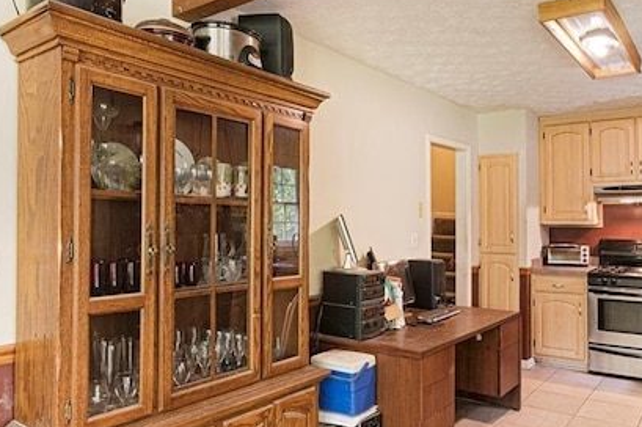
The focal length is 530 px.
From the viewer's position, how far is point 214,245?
234cm

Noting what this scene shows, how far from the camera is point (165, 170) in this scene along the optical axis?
2068 millimetres

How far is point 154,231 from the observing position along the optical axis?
6.71ft

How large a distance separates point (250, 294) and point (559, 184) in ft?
13.0

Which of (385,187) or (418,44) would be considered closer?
(418,44)

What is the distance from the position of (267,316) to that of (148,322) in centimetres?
60

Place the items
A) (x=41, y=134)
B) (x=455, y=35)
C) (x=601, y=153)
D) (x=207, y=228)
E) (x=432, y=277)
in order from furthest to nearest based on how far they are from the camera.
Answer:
1. (x=601, y=153)
2. (x=432, y=277)
3. (x=455, y=35)
4. (x=207, y=228)
5. (x=41, y=134)

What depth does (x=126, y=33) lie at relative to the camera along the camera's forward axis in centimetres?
191

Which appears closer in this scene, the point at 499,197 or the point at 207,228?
the point at 207,228

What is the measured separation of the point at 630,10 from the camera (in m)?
2.60

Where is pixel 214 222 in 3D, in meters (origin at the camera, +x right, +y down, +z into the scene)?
(-0.46, 0.04, 2.34)

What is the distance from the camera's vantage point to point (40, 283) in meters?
1.87

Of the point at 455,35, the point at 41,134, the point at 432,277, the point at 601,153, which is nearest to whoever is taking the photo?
the point at 41,134

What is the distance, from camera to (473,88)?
4.28m

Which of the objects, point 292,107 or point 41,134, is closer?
point 41,134

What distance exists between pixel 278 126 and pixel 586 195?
148 inches

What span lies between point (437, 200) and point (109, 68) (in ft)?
15.2

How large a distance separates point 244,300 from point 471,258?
3223mm

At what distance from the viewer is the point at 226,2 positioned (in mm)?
2367

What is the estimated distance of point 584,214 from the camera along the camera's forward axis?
5083mm

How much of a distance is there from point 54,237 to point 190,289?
0.58 meters

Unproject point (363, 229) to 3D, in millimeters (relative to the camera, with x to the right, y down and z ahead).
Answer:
(298, 113, 3652)

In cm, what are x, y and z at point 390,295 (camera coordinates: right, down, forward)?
(43, 51, 328)
